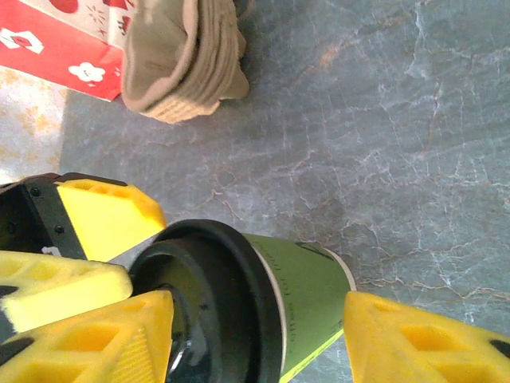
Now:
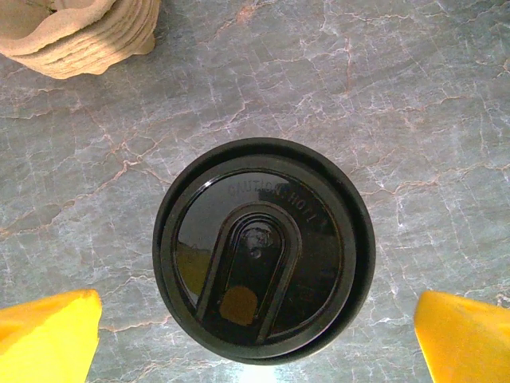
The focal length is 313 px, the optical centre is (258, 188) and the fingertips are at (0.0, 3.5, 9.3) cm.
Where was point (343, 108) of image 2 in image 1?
[416, 171]
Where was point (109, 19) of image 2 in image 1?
[184, 85]
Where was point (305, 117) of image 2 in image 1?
[367, 176]
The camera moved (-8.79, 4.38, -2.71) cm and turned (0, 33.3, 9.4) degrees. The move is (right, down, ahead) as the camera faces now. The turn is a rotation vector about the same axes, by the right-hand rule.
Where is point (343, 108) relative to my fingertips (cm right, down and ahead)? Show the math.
In image 1: (416, 171)
Lens distortion: small
Without the rotation = (416, 171) rotated by (0, -33.3, -9.4) degrees = (219, 164)
Shift in x = 219 − 343 = -124 px
Pixels from centre = 219 − 258 = -39 px
Depth = (focal length × move right − pixels from centre × move ahead) ÷ shift = (313 × (-8.79) − (-39) × (-2.71)) ÷ (-124) = (-2751.27 − 105.69) ÷ (-124) = -2856.96 ÷ (-124) = 23.0 cm
Right of the camera ≈ 6.4 cm
Down from the camera ≈ -6.0 cm
From the fingertips = (right, down, depth) − fingertips = (6.4, -6.0, 23.0) − (0.0, 3.5, 9.3) = (6.4, -9.5, 13.7) cm
Is that point where the fingertips would close? no
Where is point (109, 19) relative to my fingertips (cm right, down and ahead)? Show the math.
In image 1: (184, 85)
Lens distortion: small
Without the rotation = (184, 85) rotated by (0, -33.3, -9.4) degrees = (-100, 78)
Shift in x = -100 − 109 = -209 px
Pixels from centre = -100 − 258 = -358 px
Depth = (focal length × move right − pixels from centre × move ahead) ÷ shift = (313 × (-8.79) − (-358) × (-2.71)) ÷ (-209) = (-2751.27 − 970.18) ÷ (-209) = -3721.45 ÷ (-209) = 17.8 cm
Right of the camera ≈ -8.6 cm
Down from the camera ≈ -9.8 cm
From the fingertips = (right, down, depth) − fingertips = (-8.6, -9.8, 17.8) − (0.0, 3.5, 9.3) = (-8.6, -13.3, 8.5) cm
Is that point where the fingertips would close? no
